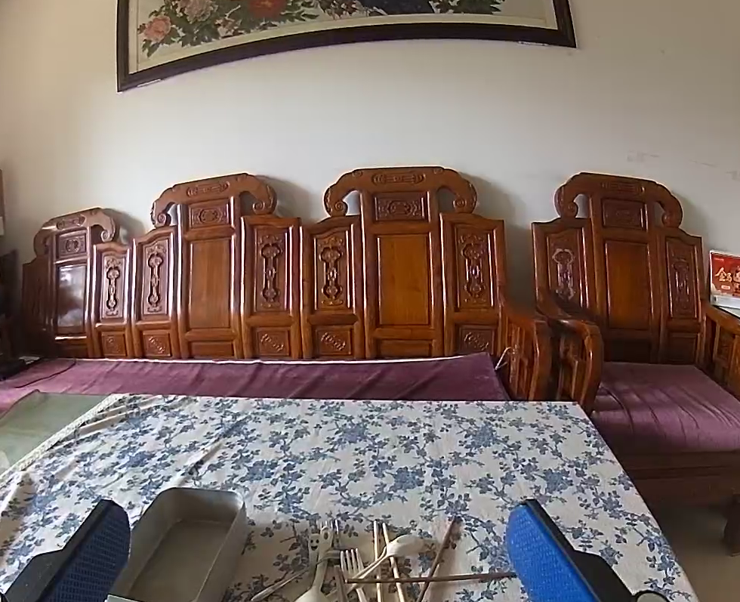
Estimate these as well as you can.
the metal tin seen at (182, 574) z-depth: 44 cm.
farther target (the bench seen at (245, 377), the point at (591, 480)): The bench seen at (245, 377).
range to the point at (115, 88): 167 cm.
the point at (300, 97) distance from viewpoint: 161 cm.
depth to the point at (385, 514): 57 cm.
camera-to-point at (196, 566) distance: 45 cm.
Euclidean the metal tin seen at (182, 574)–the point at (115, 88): 198 cm.
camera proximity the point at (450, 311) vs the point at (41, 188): The point at (450, 311).
